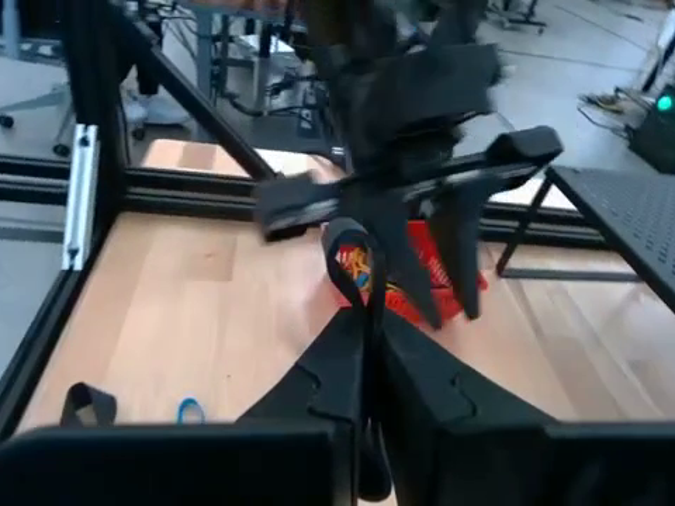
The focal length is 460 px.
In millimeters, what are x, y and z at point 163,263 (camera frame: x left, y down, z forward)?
(188, 11, 489)

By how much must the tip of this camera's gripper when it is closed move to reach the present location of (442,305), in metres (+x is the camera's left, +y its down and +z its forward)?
(-0.099, 0.036, 0.364)

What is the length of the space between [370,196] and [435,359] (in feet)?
0.587

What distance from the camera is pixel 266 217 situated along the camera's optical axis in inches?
9.17

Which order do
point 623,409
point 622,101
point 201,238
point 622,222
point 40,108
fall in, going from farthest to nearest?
point 622,101 > point 40,108 > point 201,238 > point 623,409 > point 622,222

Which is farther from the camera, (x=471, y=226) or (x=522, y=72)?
(x=522, y=72)

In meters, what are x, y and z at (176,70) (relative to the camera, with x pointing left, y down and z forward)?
(0.165, -0.187, 0.462)

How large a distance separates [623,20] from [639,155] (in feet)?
8.967

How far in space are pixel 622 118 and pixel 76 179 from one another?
4.120 meters

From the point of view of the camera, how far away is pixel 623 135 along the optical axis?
3.349 meters

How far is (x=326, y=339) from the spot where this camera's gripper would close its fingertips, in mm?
26

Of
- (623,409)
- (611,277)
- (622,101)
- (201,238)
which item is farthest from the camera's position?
(622,101)

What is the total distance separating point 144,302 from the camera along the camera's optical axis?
1.455 ft

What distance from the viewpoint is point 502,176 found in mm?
268

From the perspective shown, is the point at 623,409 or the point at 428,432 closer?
the point at 428,432

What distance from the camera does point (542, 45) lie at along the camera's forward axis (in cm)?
446.9

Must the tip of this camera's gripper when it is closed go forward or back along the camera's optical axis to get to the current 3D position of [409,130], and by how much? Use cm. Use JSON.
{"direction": "forward", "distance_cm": 12.1}

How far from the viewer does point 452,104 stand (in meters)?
0.212

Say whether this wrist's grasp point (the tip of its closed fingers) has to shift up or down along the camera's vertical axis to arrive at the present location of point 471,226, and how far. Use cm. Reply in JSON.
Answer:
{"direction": "up", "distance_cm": 3.3}

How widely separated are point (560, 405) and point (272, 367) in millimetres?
274

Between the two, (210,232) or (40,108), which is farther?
(40,108)

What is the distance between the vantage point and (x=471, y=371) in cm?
7.3

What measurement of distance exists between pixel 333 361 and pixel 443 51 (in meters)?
0.181

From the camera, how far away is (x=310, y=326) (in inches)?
18.02

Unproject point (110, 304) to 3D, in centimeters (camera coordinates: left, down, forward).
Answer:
(21.9, 4.9, 43.5)

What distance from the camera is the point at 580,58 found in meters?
4.402
